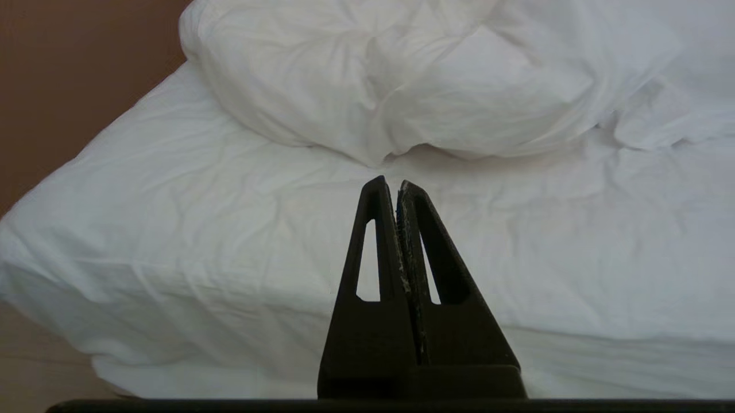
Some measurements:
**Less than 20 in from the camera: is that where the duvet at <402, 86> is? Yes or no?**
Yes

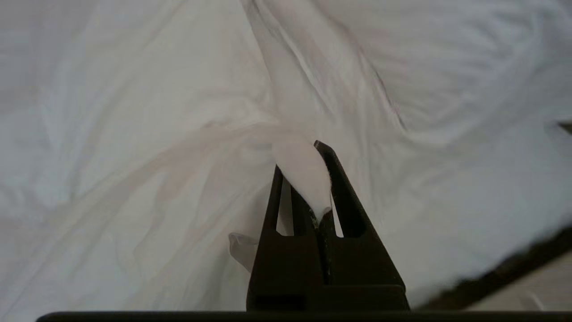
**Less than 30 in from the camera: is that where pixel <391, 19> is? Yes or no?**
Yes

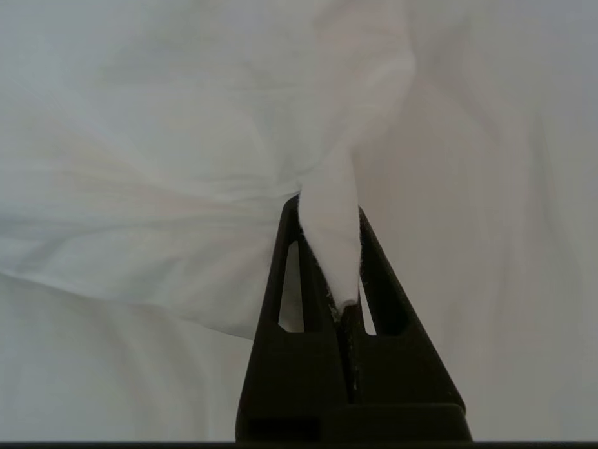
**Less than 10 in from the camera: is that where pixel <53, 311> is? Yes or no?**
Yes

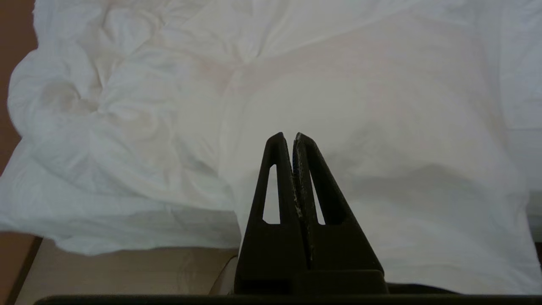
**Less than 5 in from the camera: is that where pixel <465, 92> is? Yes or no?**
No

